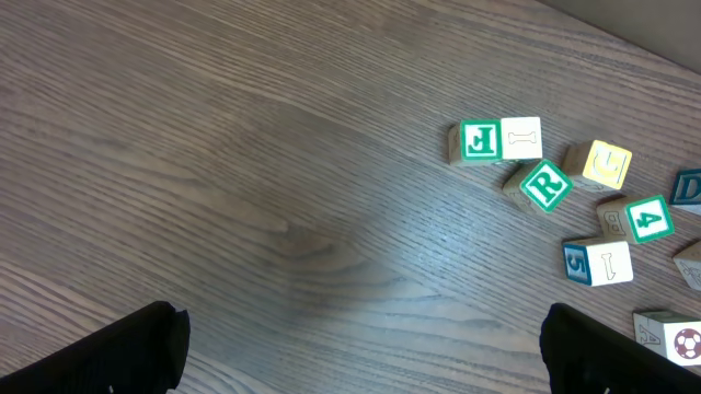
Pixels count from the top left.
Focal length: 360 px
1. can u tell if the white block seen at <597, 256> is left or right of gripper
Right, that's it.
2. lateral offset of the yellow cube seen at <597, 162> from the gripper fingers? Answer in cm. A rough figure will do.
Best guess: 18 centimetres to the right.
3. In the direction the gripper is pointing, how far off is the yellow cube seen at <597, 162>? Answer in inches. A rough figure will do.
Around 7 inches forward.
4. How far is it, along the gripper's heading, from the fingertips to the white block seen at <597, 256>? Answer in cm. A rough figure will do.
14 centimetres.
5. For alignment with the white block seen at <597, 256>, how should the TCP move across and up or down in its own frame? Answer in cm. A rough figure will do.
You'd move 18 centimetres to the right and 8 centimetres down.
